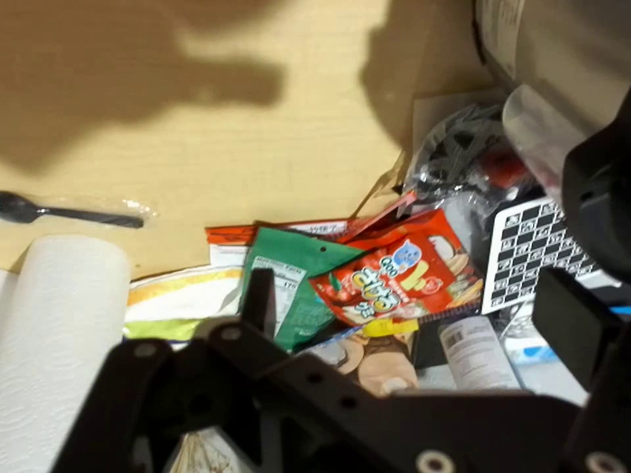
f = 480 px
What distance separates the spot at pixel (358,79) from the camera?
16.1 in
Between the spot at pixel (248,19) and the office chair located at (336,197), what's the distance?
not in the image
